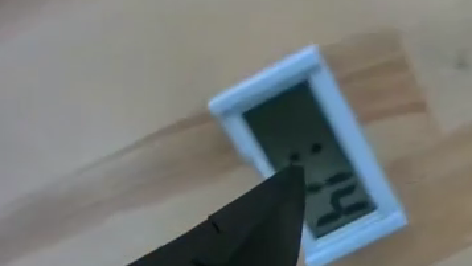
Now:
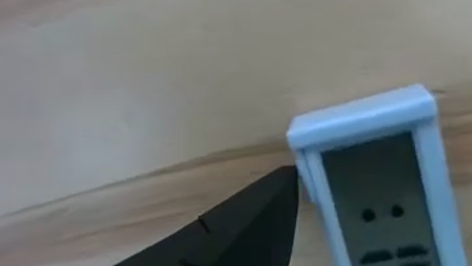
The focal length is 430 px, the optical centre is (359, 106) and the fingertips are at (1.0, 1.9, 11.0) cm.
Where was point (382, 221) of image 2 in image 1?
[306, 158]
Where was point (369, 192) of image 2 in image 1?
[290, 137]
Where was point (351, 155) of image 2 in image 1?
[265, 110]
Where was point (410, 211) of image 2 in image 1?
[326, 145]
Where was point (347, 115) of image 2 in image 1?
[252, 78]
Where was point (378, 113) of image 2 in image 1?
[276, 70]
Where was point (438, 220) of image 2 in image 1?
[350, 150]
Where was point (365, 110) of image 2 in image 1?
[266, 71]
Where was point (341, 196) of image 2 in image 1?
[268, 145]
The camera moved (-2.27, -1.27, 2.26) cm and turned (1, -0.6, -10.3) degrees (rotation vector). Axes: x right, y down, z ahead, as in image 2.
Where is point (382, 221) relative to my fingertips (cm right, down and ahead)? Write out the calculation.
Match in image 1: (306, 158)
Lens distortion: small
Corrected for the turn = (306, 158) rotated by (-1, 0.6, 10.3) degrees = (301, 156)
Parallax in x = 301 - 382 = -81 px
Pixels from centre = 301 - 359 = -58 px
Depth = (focal length × move right - pixels from centre × move ahead) / parallax = (430 × (-2.27) - (-58) × 2.26) / (-81) = (-976.1 - (-131.08)) / (-81) = -845.02 / (-81) = 10.4 cm
Right of the camera = (x - centre x) × depth / focal length = (382 - 359) × 10.4 / 430 = 0.6 cm
Down from the camera = (y - centre y) × depth / focal length = (221 - 106) × 10.4 / 430 = 2.8 cm
From the fingertips = (right, down, depth) - fingertips = (0.6, 2.8, 10.4) - (1.0, 1.9, 11.0) = (-0.4, 0.9, -0.6) cm
Between the fingers? yes
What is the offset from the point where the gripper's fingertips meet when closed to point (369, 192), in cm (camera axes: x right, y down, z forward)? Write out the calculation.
Match in image 1: (290, 137)
Lens distortion: small
Corrected for the turn = (290, 137) rotated by (-1, 0.6, 10.3) degrees = (289, 132)
Parallax in x = 289 - 369 = -80 px
Pixels from centre = 289 - 359 = -70 px
Depth = (focal length × move right - pixels from centre × move ahead) / parallax = (430 × (-2.27) - (-70) × 2.26) / (-80) = (-976.1 - (-158.2)) / (-80) = -817.9 / (-80) = 10.2 cm
Right of the camera = (x - centre x) × depth / focal length = (369 - 359) × 10.2 / 430 = 0.2 cm
Down from the camera = (y - centre y) × depth / focal length = (192 - 106) × 10.2 / 430 = 2.0 cm
From the fingertips = (right, down, depth) - fingertips = (0.2, 2.0, 10.2) - (1.0, 1.9, 11.0) = (-0.8, 0.1, -0.8) cm
Between the fingers? yes
